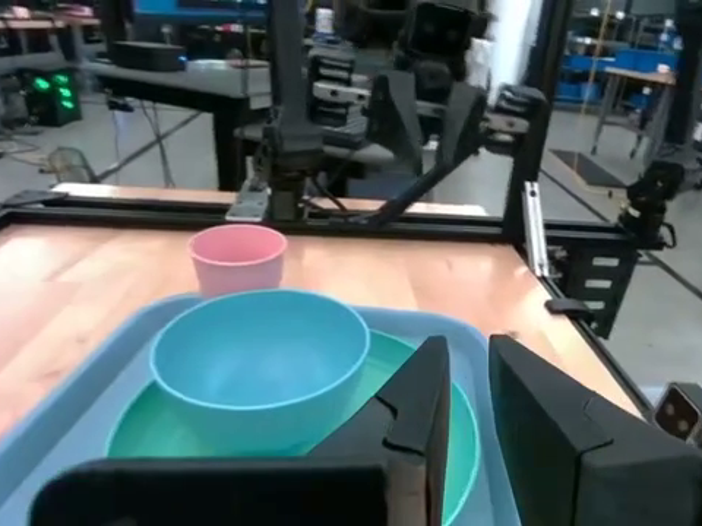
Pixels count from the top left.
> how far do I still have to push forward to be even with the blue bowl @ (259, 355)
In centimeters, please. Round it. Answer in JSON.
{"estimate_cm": 25}
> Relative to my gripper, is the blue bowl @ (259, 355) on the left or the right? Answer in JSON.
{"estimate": "left"}
